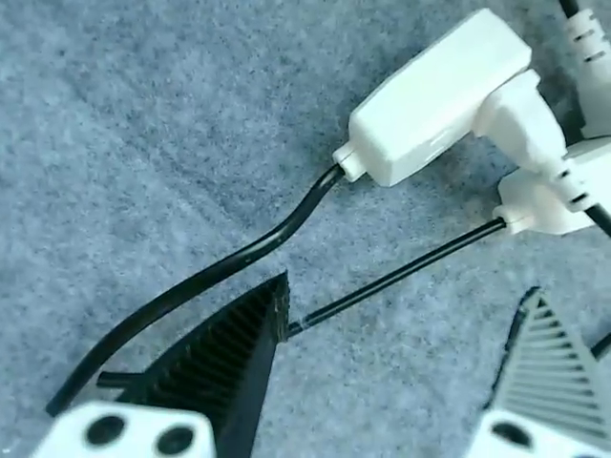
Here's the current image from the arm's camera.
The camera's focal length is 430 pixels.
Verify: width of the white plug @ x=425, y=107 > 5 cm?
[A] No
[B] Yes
[A]
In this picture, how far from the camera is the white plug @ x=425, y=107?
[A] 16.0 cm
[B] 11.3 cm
[B]
